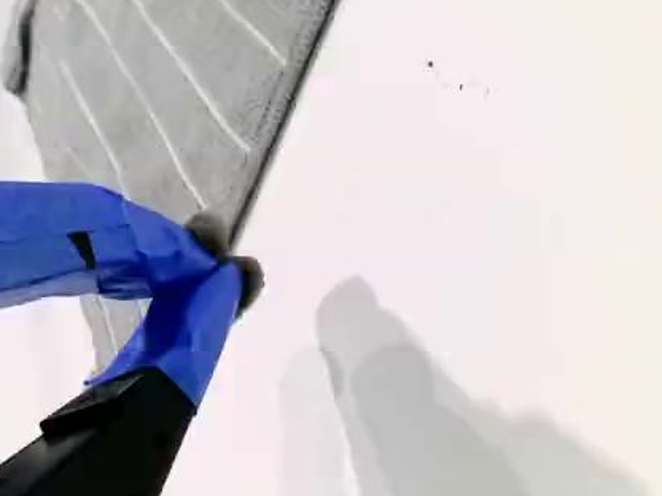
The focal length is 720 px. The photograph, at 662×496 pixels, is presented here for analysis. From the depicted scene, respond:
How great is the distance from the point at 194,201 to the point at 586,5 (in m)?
0.132

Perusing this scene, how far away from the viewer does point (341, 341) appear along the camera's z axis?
15.5 centimetres

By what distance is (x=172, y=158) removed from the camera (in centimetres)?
23.1

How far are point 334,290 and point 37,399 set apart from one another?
0.233 meters

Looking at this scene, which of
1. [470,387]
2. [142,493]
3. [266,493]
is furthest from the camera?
[266,493]

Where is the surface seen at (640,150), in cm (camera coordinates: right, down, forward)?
(4.4, -1.4, 10.5)

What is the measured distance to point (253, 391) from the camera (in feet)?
0.595

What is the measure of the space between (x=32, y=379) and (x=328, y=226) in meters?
0.244

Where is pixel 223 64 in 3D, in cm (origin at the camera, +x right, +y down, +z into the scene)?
(-3.1, -5.4, 20.7)

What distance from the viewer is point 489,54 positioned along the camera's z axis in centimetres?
12.8

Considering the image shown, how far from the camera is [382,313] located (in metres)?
0.145

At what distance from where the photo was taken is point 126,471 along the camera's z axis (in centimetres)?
8.9

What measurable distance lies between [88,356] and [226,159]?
5.04 inches

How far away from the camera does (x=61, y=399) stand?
12.07 inches

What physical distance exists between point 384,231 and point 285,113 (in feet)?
0.164

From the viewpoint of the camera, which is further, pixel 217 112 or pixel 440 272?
pixel 217 112

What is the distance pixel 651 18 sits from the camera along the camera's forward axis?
4.12 inches

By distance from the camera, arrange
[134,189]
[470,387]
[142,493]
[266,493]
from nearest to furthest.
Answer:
[142,493]
[470,387]
[266,493]
[134,189]

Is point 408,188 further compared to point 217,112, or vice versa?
point 217,112

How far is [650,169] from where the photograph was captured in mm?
104

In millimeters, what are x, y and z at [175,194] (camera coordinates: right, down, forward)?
(-49, -17, 225)
